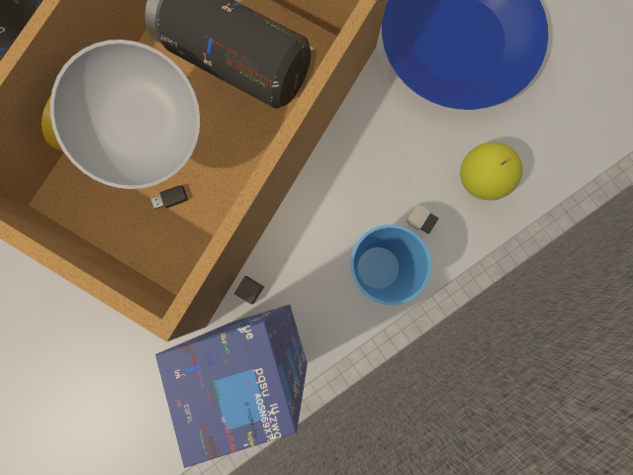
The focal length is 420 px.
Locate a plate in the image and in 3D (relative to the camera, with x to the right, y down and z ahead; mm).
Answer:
(465, 48), at (175, -222, 493)

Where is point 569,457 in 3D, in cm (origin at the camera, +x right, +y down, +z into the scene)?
(27.1, 23.6, 45.0)

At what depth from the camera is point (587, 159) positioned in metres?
0.481

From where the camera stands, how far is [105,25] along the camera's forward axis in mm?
441

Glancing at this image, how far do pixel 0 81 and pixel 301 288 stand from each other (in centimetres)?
34.1

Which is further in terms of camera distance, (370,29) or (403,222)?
(403,222)

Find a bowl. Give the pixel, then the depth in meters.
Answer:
(125, 114), 0.398 meters

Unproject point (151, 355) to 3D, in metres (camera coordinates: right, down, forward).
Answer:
(-0.181, 0.130, 0.461)

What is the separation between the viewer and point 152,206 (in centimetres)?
47.6

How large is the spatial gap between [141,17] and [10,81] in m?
0.172

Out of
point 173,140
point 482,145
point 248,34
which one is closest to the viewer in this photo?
point 248,34

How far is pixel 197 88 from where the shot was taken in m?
0.491

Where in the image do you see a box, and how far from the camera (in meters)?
[234, 385], 0.247 meters

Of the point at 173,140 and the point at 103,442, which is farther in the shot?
the point at 103,442

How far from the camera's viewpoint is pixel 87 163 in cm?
38.1

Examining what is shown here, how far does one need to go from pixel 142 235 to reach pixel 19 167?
13.9 cm

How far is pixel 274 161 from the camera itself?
1.183 ft

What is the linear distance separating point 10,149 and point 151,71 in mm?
168

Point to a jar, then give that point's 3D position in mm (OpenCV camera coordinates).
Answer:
(233, 46), at (-73, -169, 371)

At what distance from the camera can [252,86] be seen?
38.5 centimetres

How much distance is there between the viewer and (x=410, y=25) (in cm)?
49.4
